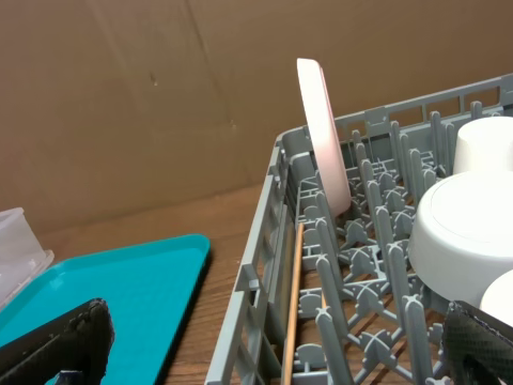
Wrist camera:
Determine the axial distance between the fingertips and the small white cup at (494, 138). Roughly is fine. Use a full sentence.

For the fingertips to be even with the small white cup at (494, 138), the arm must advance 22 cm.

How far is the small white cup at (494, 138) laterally from where the fingertips are? Roughly is fine. Use a full sentence.

Centering the tool tip on the small white cup at (494, 138) calls for a sideways translation of 19 cm right.

How far ahead of the fingertips, along the approach axis, is the teal tray at (144, 276)? Roughly is fine. Use a full sentence.

The forward distance from the fingertips along the tool axis to the teal tray at (144, 276) is 31 cm.

Give me the side offset to the teal tray at (144, 276), measured from the fingertips. Roughly is fine. Use a full sentence.

For the fingers to line up with the teal tray at (144, 276), the hand should shift 18 cm left.

